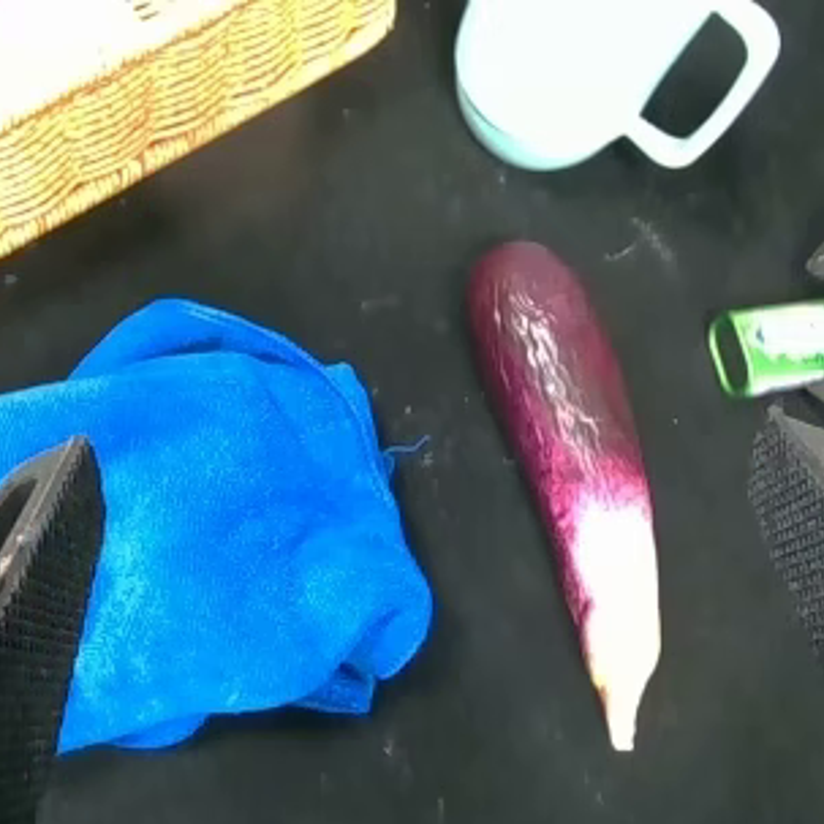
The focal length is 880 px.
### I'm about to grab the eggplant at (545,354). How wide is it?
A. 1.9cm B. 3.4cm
B

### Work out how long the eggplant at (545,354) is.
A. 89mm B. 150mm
B

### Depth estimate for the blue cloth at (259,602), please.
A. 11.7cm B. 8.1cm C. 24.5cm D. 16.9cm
C

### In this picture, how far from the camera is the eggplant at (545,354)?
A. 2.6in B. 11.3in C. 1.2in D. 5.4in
B

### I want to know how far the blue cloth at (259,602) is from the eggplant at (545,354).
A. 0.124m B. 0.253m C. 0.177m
A

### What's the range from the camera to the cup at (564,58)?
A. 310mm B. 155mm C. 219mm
A

